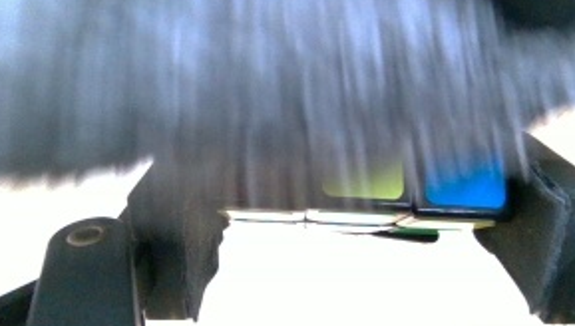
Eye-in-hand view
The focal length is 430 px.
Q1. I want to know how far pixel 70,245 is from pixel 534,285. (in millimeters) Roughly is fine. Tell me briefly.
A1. Pixel 70,245 and pixel 534,285 are 80 millimeters apart.

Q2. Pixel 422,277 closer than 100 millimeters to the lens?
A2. nope

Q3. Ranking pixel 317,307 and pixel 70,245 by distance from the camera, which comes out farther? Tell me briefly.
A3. Of pixel 317,307 and pixel 70,245, the one farther from the camera is pixel 317,307.

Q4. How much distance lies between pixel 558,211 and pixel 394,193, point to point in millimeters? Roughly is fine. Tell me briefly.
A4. Taking depth into account, pixel 558,211 and pixel 394,193 are 26 millimeters apart.

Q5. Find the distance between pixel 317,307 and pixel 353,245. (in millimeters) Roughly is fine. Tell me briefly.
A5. Pixel 317,307 and pixel 353,245 are 32 millimeters apart.

